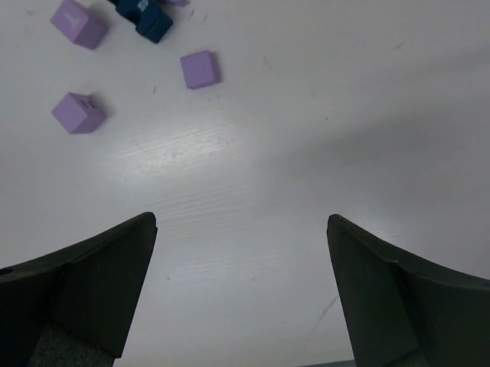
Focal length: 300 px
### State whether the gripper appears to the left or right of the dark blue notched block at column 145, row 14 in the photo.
right

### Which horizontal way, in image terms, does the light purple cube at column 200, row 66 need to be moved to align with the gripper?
right

